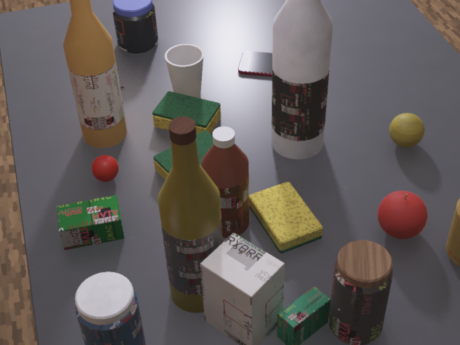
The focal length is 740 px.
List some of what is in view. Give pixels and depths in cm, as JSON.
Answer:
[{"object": "cup", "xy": [185, 75], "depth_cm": 128.2}, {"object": "jar", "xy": [360, 292], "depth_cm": 88.2}]

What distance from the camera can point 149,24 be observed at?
4.650 ft

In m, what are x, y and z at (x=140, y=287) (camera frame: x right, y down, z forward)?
(-0.125, 0.161, 1.042)

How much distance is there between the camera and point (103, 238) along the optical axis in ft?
3.60

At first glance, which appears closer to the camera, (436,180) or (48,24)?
(436,180)

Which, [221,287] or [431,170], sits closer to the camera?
[221,287]

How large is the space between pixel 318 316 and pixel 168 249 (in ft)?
0.70

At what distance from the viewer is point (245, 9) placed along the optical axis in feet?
5.11

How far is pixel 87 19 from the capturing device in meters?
1.11

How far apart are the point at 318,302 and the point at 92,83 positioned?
49.4cm

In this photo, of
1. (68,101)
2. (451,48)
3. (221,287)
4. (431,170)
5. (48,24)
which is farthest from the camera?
(48,24)

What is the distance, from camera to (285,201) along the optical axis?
3.671ft

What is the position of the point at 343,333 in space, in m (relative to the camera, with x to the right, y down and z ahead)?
(0.145, 0.205, 0.950)

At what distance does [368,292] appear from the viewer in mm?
881

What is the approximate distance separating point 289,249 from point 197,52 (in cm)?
42.4

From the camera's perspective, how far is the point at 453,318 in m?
0.99

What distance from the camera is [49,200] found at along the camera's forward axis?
1.17m

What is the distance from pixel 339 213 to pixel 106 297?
41.6 centimetres
